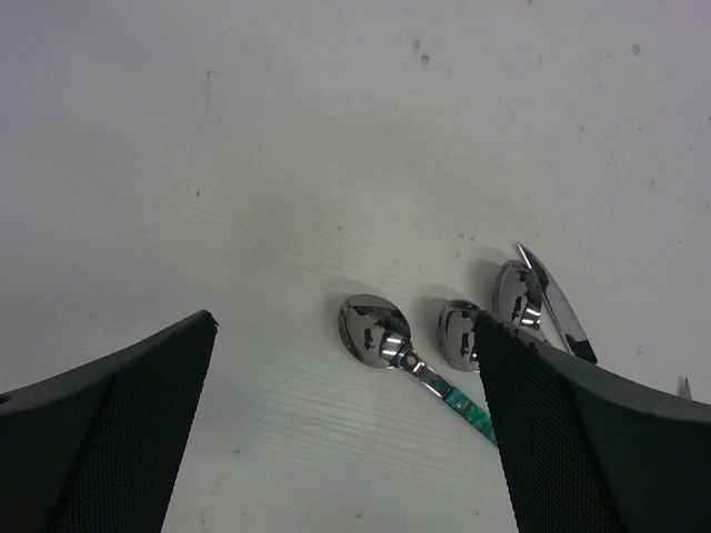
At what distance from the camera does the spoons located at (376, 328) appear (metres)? Approximately 0.260 m.
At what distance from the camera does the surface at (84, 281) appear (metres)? Approximately 0.248 m.
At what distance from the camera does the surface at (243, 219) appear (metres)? Approximately 0.270 m.
